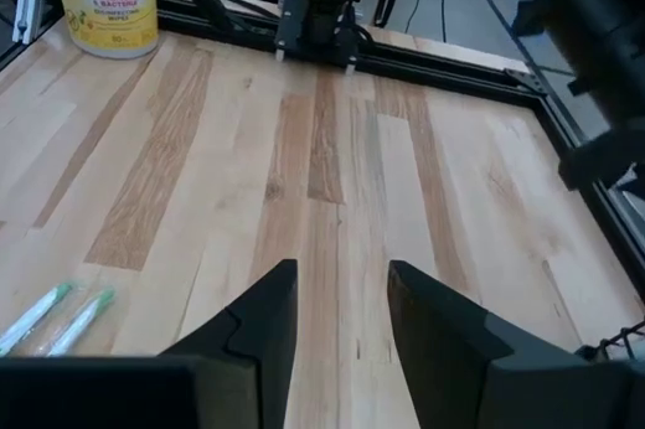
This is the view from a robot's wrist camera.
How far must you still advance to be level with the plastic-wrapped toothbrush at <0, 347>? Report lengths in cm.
12.1 cm
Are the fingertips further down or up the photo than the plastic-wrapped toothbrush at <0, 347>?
up
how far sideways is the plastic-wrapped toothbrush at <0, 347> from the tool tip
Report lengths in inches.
8.5 in to the left
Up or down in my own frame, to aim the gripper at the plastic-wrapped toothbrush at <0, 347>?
down
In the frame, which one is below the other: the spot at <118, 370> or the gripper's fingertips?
the spot at <118, 370>
